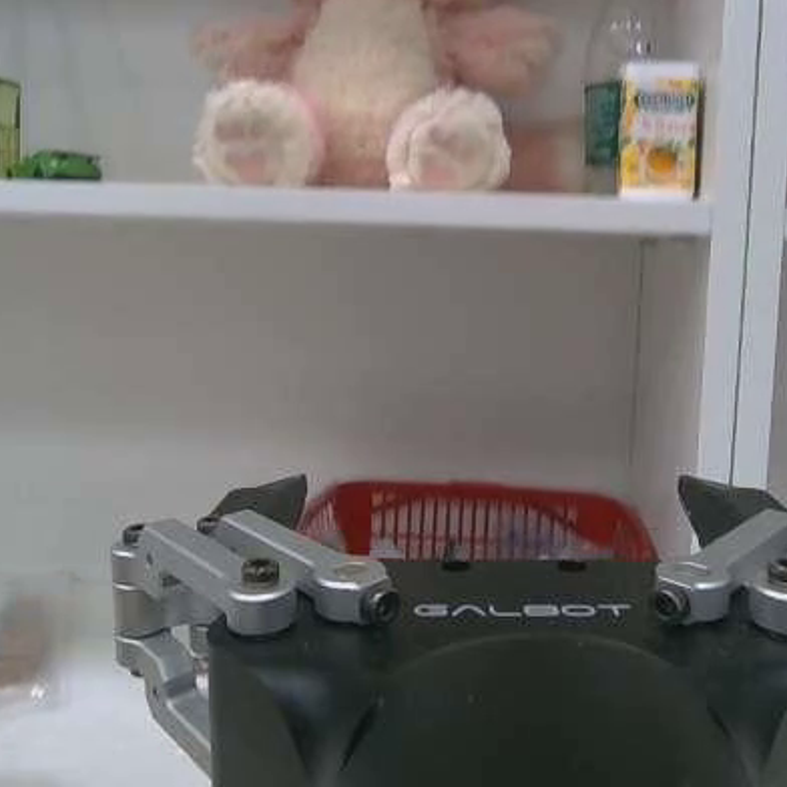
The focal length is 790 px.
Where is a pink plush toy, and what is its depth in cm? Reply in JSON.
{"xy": [360, 89], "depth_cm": 51.8}
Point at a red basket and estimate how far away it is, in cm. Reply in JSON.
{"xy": [410, 520], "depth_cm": 67.8}
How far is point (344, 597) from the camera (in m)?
0.117
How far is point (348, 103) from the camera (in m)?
0.517
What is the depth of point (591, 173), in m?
0.559
